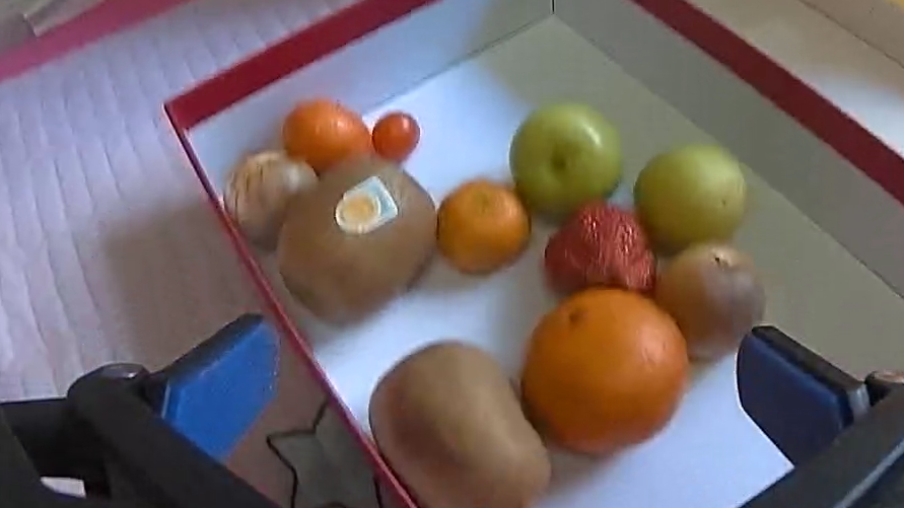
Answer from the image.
[request] Camera-wise, the large orange located at [604, 369] or the small mandarin located at [482, 224], which is closer?
[reply] The large orange sits closer.
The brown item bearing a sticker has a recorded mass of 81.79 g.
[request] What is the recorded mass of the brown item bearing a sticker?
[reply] 81.79 g
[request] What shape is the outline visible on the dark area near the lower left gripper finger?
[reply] The outline has the shape of a star.
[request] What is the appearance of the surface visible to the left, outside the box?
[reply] It is a pale, quilted-looking fabric surface.
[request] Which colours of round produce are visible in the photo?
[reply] Green, orange, red, brown and pale beige
